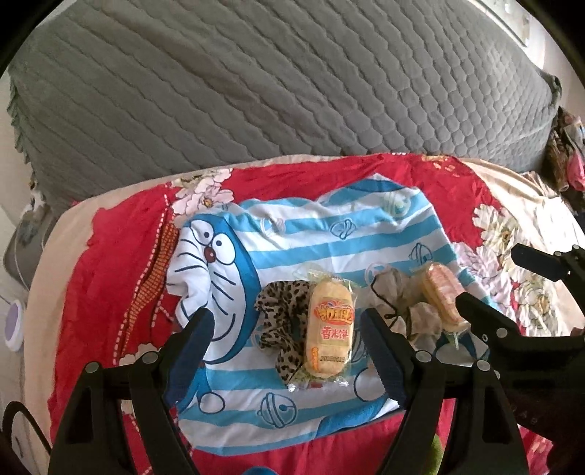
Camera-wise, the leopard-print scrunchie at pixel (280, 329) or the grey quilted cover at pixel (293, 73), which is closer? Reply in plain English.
The leopard-print scrunchie is closer to the camera.
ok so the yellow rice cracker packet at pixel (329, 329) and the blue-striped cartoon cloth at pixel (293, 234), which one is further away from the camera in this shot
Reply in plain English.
The blue-striped cartoon cloth is the farther one.
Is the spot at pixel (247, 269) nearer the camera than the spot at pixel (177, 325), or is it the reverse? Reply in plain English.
The spot at pixel (177, 325) is in front.
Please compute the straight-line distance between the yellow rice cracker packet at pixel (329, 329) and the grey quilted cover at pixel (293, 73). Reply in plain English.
The distance is about 41.2 cm.
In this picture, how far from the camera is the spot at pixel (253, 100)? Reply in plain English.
34.3 cm, roughly.
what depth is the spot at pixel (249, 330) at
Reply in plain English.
That's 21.7 cm.
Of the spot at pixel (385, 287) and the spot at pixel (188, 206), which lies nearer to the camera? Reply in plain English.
Pretty sure it's the spot at pixel (385, 287).
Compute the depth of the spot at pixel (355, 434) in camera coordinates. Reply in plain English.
The camera is 15.5 cm from the spot at pixel (355, 434).
